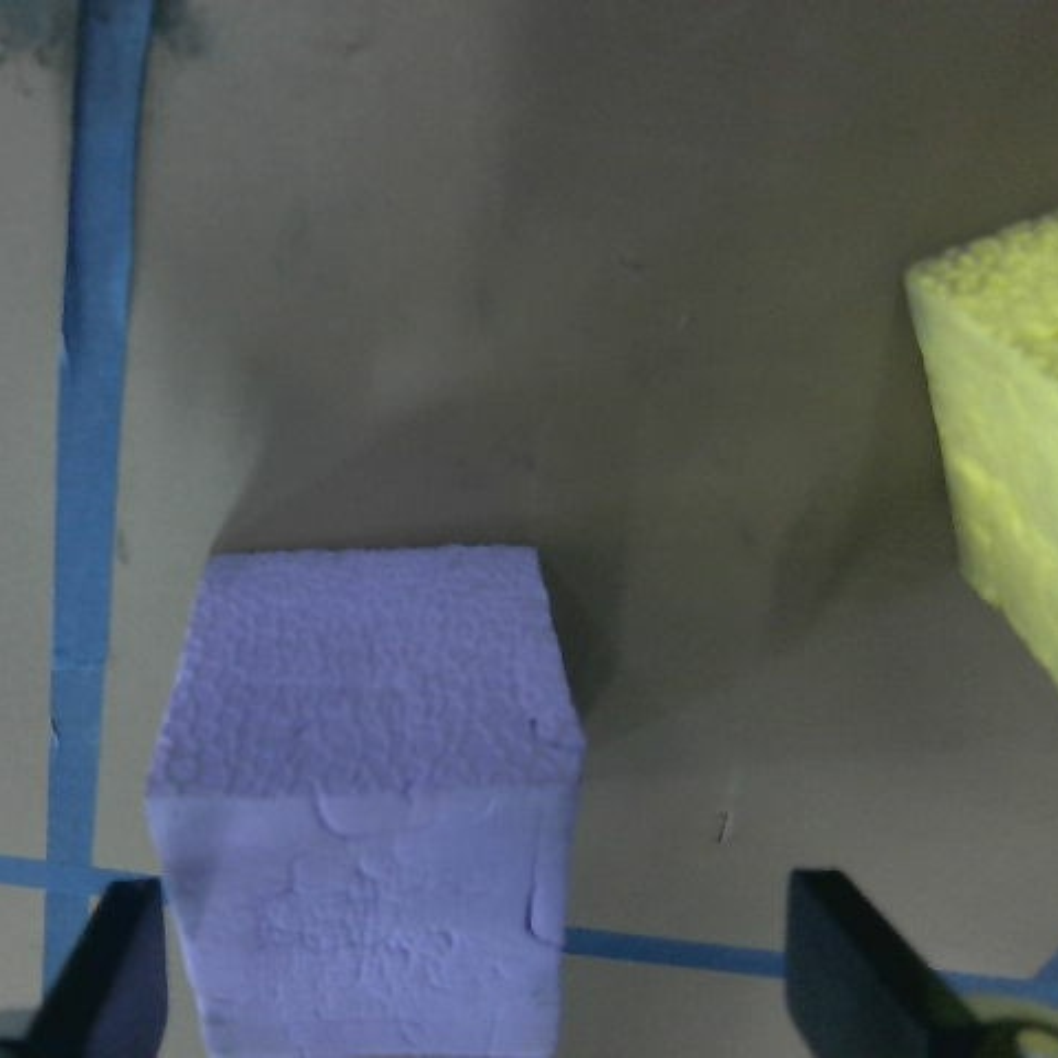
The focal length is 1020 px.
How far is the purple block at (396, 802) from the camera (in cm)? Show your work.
Physical size ~ 5.5 cm
Endpoints: (148, 802), (574, 802)
Size in the image = 574 - 148 = 426 px
Depth = focal length * physical size / size in the image = 1020 * 5.5 / 426 = 13.2 cm
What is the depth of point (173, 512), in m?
0.177
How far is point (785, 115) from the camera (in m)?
0.143
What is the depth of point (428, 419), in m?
0.168
